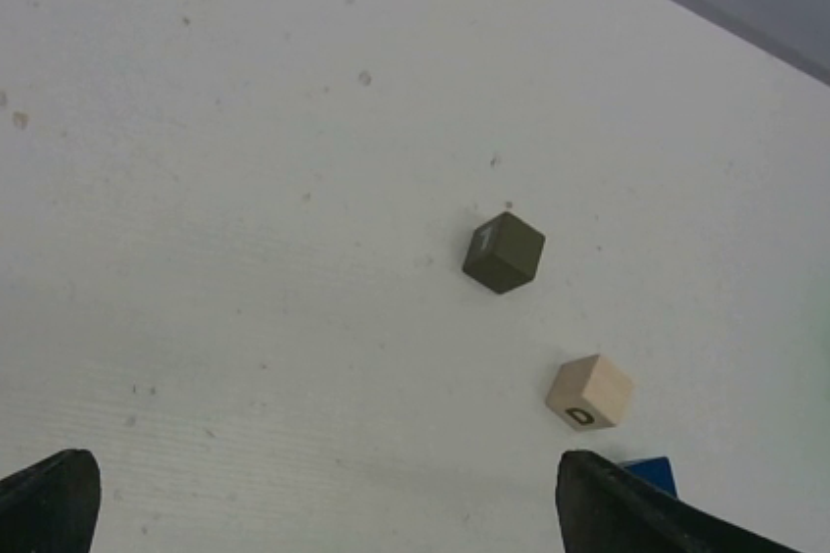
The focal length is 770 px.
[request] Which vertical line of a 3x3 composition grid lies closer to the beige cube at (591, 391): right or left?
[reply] right
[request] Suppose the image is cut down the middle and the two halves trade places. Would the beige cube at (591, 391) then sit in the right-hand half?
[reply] no
